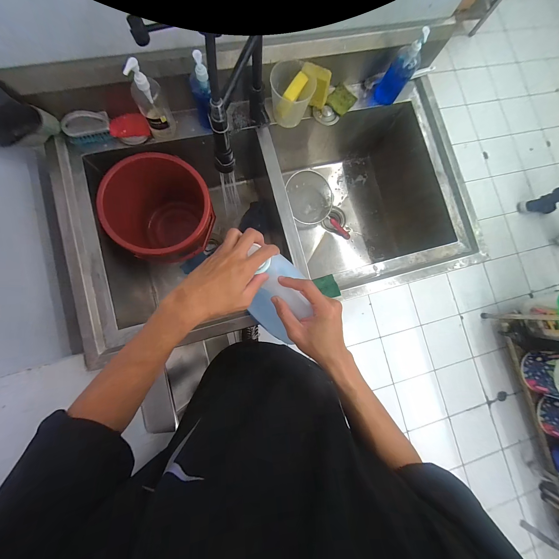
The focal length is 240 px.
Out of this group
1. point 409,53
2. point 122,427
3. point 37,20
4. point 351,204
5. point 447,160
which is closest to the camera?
point 122,427

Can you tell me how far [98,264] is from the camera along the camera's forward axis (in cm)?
64.2

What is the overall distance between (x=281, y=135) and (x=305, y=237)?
1.460ft

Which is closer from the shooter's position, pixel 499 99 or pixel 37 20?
pixel 37 20

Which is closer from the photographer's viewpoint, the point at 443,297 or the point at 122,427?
the point at 122,427

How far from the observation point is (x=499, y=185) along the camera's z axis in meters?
1.74

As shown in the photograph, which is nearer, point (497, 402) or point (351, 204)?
point (351, 204)

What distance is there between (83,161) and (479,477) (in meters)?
2.52

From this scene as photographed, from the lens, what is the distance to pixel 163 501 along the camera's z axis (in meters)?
0.32

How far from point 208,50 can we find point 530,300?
7.126 feet

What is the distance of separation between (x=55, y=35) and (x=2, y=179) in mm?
352

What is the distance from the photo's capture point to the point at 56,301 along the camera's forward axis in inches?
26.94

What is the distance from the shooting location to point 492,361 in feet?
5.28

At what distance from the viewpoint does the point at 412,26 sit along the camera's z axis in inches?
26.55

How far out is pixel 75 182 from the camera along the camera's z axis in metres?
0.67

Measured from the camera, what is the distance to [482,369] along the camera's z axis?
5.301 feet

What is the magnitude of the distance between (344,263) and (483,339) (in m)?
1.30

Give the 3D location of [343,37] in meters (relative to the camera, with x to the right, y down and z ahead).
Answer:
(0.177, -0.667, 0.666)

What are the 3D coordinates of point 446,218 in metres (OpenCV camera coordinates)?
(0.544, -0.198, 0.789)

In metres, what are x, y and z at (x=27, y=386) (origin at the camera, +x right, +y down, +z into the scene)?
(-0.473, 0.200, 0.454)

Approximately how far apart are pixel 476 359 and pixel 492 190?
1.21 metres

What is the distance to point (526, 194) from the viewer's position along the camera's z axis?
1.78 meters

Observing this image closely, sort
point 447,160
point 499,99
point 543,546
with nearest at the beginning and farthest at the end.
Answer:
point 447,160 → point 543,546 → point 499,99
